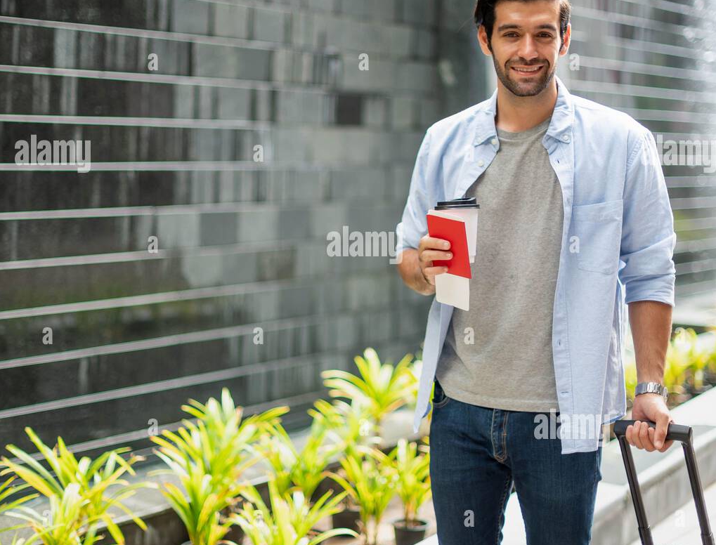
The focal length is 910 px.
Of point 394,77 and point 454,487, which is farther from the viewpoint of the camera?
point 394,77

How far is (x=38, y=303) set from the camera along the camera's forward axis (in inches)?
182

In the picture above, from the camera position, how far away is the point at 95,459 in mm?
4903

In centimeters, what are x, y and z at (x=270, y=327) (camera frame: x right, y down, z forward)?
(-56, 35, 579)

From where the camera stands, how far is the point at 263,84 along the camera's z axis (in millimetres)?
5601

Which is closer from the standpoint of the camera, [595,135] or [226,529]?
[595,135]

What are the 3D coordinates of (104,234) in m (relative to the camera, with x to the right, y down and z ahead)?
(-1.35, -0.20, 4.88)

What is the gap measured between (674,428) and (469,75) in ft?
15.6

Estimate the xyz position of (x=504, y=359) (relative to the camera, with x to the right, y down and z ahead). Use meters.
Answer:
(0.38, 0.22, 2.34)

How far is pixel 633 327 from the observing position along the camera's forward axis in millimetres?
2381

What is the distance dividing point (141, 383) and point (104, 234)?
2.83 feet

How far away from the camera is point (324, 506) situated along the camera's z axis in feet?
14.9

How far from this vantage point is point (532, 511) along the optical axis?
2.36 metres

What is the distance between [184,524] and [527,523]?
2216mm

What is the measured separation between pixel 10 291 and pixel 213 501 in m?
1.55

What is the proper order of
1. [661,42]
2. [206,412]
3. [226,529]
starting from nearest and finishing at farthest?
[226,529] < [206,412] < [661,42]

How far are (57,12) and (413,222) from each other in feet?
9.23

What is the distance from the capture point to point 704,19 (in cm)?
826

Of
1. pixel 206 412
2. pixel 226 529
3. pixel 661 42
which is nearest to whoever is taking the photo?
pixel 226 529

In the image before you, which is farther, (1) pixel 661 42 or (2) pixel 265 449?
(1) pixel 661 42

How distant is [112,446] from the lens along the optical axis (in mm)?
4981

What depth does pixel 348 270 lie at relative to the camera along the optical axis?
6274 millimetres

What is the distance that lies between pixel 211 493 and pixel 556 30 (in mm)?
2489
